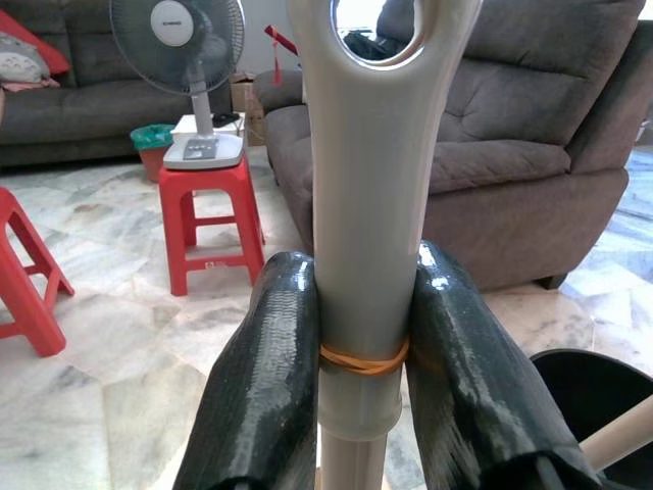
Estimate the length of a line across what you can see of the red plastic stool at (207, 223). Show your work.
True size ≈ 28.8 cm
Edge pixels: (164, 231), (258, 215)
Size in pixels = √((258 - 164)² + (231 - 215)²) = 95 px
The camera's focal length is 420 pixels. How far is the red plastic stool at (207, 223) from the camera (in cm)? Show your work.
Depth = focal length · true size / size in pixels = 420 · 28.8 / 95 = 127.3 cm
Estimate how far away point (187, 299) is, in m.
1.344
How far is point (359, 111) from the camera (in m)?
0.062
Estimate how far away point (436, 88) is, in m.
0.062
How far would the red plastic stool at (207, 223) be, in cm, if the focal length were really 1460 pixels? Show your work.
Depth = focal length · true size / size in pixels = 1460 · 28.8 / 95 = 442.6 cm
